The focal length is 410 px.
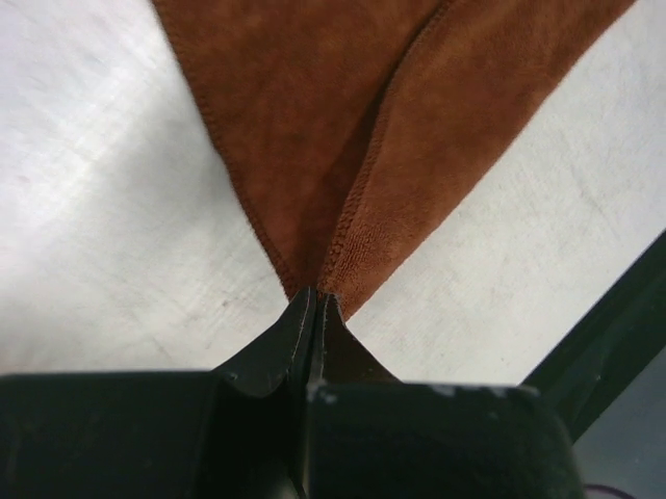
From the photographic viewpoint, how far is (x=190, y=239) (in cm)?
23.6

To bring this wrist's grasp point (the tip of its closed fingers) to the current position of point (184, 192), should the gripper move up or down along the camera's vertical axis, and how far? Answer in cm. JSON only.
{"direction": "up", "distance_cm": 5.1}

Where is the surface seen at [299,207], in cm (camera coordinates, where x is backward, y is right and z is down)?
(-23.3, -1.8, -2.7)

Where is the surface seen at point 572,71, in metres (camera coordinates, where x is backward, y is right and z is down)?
(-0.285, 0.171, -0.129)

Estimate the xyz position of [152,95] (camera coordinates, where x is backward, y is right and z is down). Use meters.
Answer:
(-0.206, -0.091, -0.081)

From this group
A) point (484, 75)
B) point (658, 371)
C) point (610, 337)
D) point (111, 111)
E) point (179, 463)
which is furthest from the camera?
point (658, 371)

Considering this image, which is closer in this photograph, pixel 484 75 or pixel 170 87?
pixel 170 87

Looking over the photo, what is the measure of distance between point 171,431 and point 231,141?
0.205m

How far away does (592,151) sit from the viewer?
315 millimetres

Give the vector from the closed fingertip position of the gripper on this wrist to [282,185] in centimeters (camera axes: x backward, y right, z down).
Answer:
(-8.0, -2.2, -5.6)

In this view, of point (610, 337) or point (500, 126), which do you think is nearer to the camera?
point (500, 126)

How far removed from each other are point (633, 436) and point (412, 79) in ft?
1.663

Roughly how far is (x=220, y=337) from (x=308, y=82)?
163mm

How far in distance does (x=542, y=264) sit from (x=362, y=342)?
0.546ft

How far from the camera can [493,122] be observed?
0.867ft

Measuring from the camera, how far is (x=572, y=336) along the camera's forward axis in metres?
0.381

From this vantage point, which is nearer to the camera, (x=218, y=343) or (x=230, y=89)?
(x=230, y=89)

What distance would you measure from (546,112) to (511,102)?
0.044 m

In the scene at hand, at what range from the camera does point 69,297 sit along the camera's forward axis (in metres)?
0.224

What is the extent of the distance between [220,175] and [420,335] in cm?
19.3

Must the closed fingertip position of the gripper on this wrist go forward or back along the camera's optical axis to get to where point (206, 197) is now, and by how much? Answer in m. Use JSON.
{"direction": "forward", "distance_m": 0.082}

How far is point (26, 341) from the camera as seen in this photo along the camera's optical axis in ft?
0.736

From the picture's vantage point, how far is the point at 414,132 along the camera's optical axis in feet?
0.791

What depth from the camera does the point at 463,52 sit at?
237 mm

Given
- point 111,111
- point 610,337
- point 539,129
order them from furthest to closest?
1. point 610,337
2. point 539,129
3. point 111,111

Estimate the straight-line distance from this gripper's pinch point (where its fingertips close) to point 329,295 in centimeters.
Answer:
1.3

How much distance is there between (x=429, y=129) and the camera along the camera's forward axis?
0.244 m
